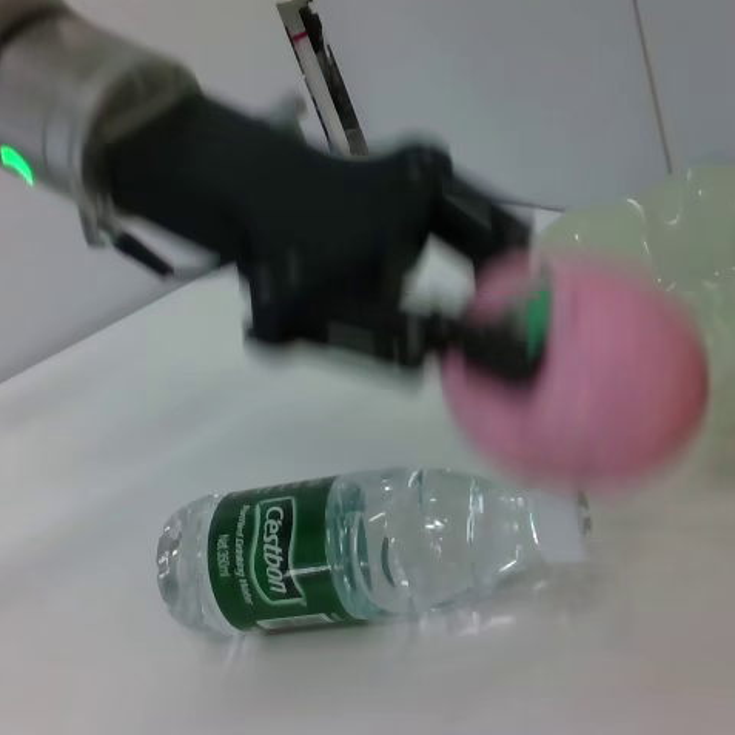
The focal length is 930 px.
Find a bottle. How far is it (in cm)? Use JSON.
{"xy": [376, 546], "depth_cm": 36.7}
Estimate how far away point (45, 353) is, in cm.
85.3
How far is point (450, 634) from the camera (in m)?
0.38
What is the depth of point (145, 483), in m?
0.58
